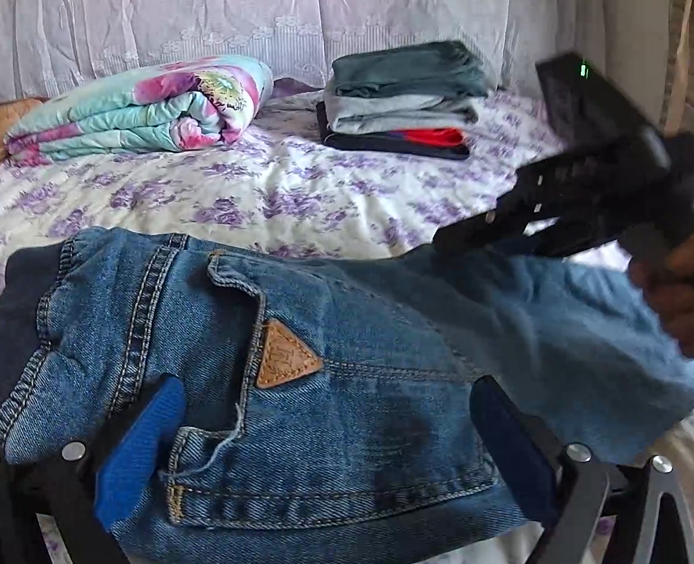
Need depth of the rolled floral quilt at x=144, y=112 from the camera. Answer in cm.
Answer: 37 centimetres
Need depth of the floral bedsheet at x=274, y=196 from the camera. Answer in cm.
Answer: 32 centimetres
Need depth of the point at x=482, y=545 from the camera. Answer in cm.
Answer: 9 centimetres
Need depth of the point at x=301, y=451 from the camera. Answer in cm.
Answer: 10 centimetres
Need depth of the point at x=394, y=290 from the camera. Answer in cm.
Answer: 17 centimetres
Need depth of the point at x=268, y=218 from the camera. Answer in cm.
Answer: 28 centimetres
